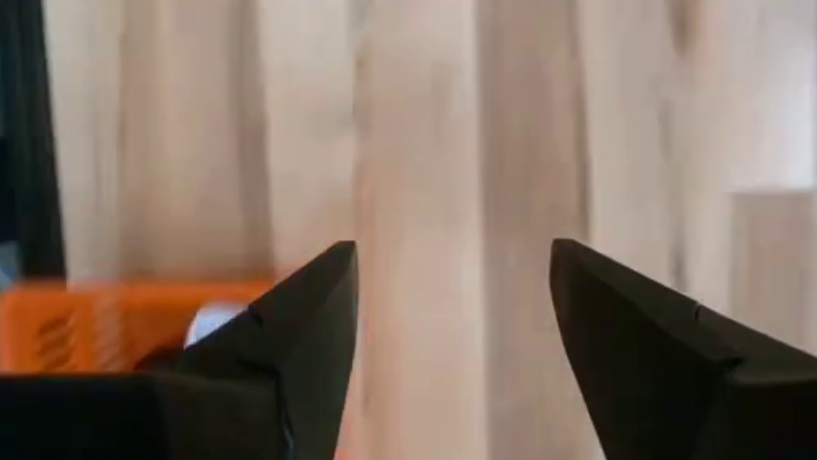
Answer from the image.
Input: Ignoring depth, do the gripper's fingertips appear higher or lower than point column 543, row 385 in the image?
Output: higher
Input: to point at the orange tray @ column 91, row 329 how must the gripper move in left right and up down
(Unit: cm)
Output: left: 14.1 / down: 7.6
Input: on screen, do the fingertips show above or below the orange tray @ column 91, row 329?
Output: above
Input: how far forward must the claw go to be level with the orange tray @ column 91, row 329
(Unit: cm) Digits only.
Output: 7.6
